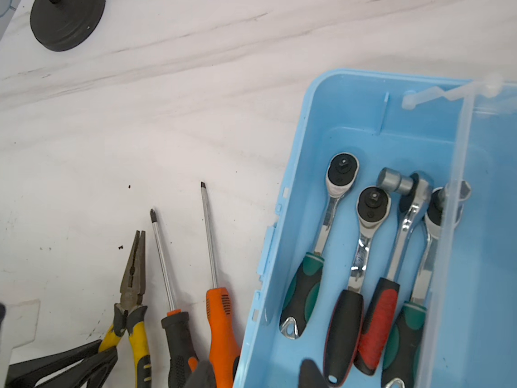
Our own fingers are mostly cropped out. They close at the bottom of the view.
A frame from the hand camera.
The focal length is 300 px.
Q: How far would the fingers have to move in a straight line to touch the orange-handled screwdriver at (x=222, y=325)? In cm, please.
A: 17.1
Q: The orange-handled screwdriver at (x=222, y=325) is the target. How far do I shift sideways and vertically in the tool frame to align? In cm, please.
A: left: 2.3; down: 11.3
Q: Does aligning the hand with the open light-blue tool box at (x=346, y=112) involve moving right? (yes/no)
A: yes
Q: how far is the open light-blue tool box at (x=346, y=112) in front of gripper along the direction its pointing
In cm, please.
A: 20.4
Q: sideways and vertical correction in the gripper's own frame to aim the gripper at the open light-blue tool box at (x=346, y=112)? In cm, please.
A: right: 8.4; up: 3.7
